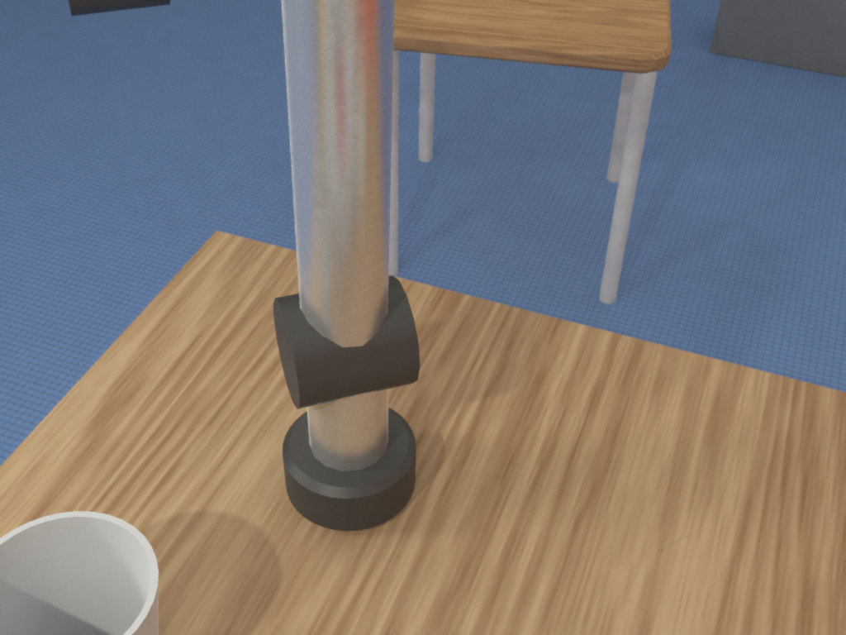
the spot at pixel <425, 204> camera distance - 198.4 cm
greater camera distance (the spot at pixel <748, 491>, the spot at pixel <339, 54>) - the spot at pixel <748, 491>
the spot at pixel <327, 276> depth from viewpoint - 45.7 cm
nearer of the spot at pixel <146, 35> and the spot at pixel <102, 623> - the spot at pixel <102, 623>
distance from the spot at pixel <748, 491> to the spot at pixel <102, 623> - 35.2 cm
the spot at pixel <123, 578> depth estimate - 47.4 cm
